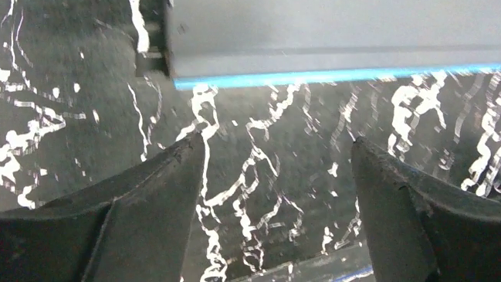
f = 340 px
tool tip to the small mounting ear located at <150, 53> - 118 mm
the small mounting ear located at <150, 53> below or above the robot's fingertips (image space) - above
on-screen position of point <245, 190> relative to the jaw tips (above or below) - below
